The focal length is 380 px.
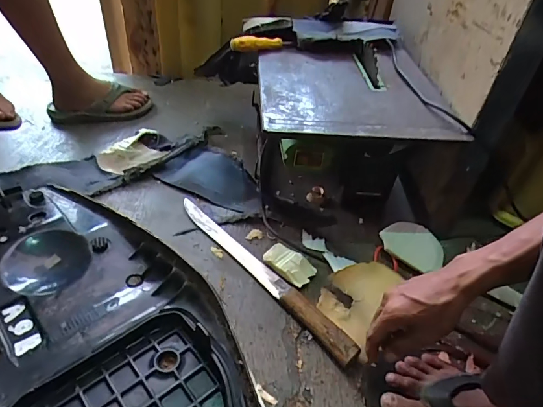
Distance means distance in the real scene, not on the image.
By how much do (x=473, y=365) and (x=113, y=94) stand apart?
35.51 inches

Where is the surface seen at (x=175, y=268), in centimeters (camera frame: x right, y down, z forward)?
(-13.3, 9.0, 52.6)

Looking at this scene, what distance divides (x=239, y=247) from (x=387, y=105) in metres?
0.356

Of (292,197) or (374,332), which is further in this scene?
(292,197)

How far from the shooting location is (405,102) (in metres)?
0.665

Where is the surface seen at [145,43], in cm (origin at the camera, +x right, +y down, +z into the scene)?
(-36.6, -46.6, 110.0)

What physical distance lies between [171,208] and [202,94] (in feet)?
1.190

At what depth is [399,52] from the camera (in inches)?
32.88

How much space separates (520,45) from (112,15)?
996 mm

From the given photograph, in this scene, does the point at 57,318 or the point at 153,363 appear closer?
the point at 153,363

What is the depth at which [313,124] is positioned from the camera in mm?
576

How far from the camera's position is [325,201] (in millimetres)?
813

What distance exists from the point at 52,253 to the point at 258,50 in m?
0.512

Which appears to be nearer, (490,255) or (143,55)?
(490,255)

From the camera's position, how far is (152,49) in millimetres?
1106

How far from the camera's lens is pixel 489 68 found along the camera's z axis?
0.573 m

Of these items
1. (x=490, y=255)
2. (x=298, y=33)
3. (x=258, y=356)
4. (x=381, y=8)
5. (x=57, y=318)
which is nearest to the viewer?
(x=490, y=255)

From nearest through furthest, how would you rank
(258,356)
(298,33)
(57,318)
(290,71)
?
(57,318) < (258,356) < (290,71) < (298,33)

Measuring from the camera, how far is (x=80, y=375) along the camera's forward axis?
1.378 ft

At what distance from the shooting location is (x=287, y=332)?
58.7 cm

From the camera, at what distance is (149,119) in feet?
3.067

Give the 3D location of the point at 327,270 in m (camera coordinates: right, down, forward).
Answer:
(0.098, 0.117, 0.662)

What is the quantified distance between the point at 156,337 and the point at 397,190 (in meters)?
0.524
